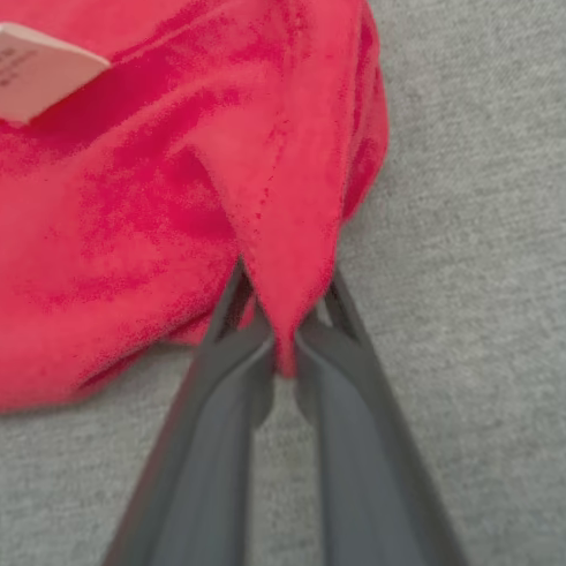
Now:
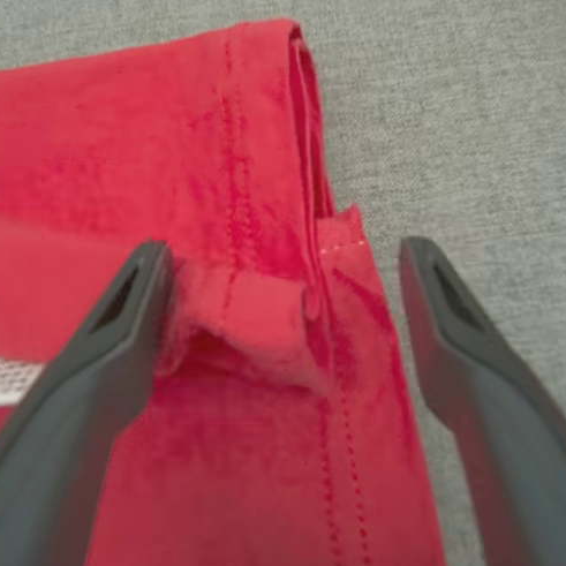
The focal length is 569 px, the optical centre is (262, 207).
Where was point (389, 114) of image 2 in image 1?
out of view
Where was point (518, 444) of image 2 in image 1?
on the gripper
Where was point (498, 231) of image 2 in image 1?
out of view
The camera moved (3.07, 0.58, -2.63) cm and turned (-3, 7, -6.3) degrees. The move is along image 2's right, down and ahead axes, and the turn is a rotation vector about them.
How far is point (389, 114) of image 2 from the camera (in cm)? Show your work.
Same point in image 1: out of view, so can't triangulate
Estimated depth: about 14.9 cm
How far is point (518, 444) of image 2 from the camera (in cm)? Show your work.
Same point in image 1: it moves with the camera, so can't triangulate
Estimated depth: about 6.8 cm
